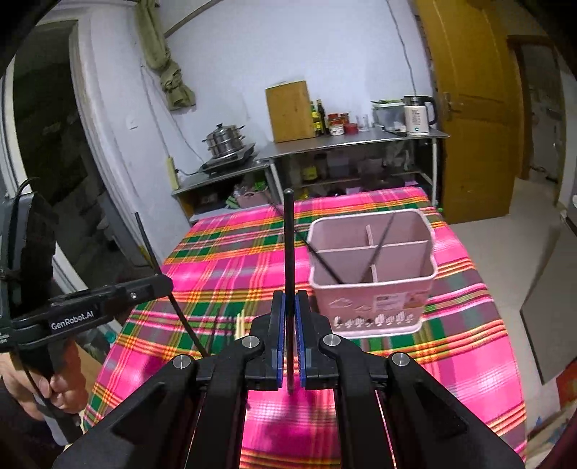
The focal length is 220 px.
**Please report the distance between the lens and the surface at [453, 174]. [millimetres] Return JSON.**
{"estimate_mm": 1158}

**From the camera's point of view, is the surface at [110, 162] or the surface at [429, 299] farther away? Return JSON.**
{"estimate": "surface at [110, 162]"}

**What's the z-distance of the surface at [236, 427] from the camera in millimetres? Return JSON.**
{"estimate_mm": 45}

